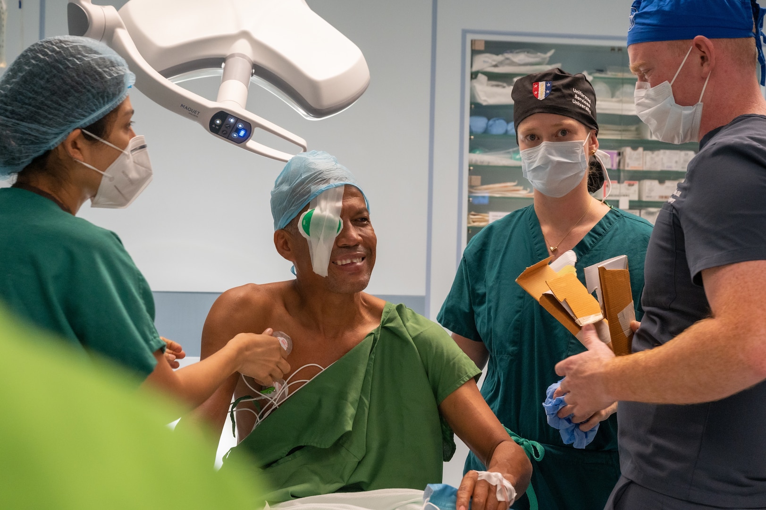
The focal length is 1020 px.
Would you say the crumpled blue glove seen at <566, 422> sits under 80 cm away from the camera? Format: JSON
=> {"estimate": false}
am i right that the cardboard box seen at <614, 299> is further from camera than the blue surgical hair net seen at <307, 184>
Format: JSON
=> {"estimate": false}
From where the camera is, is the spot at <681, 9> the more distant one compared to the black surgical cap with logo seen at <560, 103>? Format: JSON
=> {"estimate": false}
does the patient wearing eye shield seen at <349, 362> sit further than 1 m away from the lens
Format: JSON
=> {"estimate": true}
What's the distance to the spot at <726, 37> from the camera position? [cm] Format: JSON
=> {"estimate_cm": 159.6}
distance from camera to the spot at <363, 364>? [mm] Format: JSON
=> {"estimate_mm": 1935}
